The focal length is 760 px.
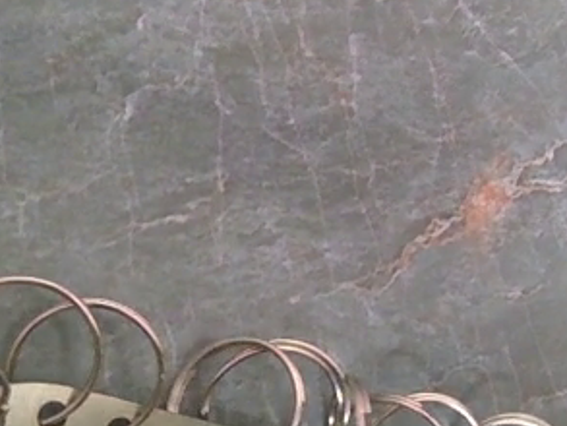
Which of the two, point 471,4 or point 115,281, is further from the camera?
point 471,4

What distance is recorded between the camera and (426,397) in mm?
150

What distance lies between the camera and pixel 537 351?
16.7 cm

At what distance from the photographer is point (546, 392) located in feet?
0.548

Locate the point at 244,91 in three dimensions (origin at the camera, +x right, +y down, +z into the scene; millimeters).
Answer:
(-7, -22, 137)

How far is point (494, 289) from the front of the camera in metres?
0.162

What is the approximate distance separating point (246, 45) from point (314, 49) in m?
0.015

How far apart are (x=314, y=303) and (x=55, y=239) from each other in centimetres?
4.8

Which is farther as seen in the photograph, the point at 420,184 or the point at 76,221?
the point at 420,184

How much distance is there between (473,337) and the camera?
0.518 feet

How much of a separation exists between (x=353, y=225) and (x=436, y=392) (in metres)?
0.038

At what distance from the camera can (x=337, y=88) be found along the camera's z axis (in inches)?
5.81

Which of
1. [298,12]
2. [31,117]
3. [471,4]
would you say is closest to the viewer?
[31,117]

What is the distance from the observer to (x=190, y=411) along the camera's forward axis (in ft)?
0.415

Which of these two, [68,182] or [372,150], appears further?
[372,150]

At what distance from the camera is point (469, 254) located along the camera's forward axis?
0.160 metres

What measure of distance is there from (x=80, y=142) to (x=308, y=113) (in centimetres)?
4.3

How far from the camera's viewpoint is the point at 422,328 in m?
0.152

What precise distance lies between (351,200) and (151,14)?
5.0 centimetres

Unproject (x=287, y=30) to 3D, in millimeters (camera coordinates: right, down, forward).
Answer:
(1, -35, 143)

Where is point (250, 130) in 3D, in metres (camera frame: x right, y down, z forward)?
(-0.006, -0.015, 0.137)

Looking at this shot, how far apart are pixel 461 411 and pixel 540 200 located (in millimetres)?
52

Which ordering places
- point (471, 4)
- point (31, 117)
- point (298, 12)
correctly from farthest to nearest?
1. point (471, 4)
2. point (298, 12)
3. point (31, 117)
